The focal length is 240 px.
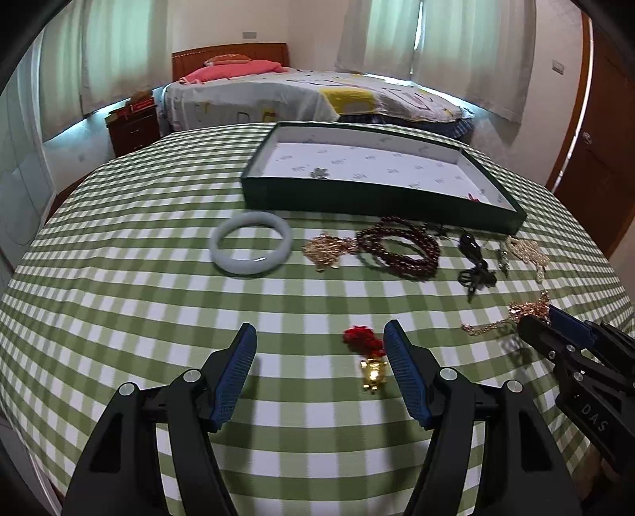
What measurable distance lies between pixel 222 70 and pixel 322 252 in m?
2.18

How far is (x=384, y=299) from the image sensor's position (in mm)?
165

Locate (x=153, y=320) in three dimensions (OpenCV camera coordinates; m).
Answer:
(-0.116, 0.038, 0.137)

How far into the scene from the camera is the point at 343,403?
4.53 inches

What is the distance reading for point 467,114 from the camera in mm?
1202

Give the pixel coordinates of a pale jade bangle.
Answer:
(251, 248)

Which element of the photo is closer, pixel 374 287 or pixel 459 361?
pixel 459 361

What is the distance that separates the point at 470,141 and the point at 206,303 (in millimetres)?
1946

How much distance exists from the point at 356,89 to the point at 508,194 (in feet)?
1.90

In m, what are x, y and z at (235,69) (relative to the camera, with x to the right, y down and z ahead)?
(-0.721, -1.657, 1.461)

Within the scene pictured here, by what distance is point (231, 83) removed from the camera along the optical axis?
0.76 meters

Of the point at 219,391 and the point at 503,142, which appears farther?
the point at 503,142

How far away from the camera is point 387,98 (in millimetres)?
681

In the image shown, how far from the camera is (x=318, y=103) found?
0.54 meters

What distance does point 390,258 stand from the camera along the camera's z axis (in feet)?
0.59

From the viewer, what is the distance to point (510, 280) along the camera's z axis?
0.18m

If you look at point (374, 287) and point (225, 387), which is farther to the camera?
point (374, 287)

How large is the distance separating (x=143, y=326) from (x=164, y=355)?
0.100 feet
